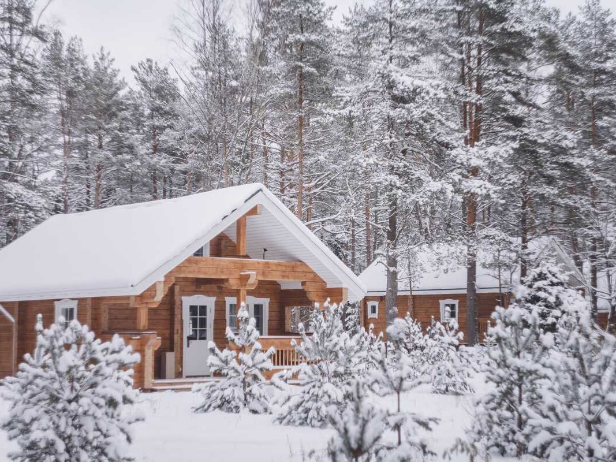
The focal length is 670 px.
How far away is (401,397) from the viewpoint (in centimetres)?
1488

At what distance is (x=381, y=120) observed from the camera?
2447cm

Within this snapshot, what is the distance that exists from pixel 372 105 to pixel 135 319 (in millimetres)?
11936

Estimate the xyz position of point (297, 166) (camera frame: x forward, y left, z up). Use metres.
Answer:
(29.66, 0.46, 2.88)

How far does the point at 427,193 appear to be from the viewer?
2274 cm

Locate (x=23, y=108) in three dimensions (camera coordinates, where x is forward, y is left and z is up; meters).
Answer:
(26.84, 11.40, 4.89)

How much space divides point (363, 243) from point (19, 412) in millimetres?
38693

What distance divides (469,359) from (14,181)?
21.1m

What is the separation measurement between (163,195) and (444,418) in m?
29.9

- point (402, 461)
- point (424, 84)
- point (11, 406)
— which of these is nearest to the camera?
point (402, 461)

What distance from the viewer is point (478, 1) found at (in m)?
23.6

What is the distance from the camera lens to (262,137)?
29.6 m

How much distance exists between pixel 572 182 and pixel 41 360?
75.2ft

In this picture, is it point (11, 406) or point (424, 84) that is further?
point (424, 84)

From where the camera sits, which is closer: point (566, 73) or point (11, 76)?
point (11, 76)

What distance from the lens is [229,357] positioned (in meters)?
12.5

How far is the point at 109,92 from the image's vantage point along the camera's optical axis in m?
36.2

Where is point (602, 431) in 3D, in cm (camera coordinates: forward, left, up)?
(642, -284, -193)

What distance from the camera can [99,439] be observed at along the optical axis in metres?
6.86

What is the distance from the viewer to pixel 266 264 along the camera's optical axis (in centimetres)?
1746

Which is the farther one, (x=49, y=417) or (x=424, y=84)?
(x=424, y=84)

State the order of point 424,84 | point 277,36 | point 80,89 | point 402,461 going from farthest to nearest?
point 80,89 → point 277,36 → point 424,84 → point 402,461

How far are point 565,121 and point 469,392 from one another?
1761 cm
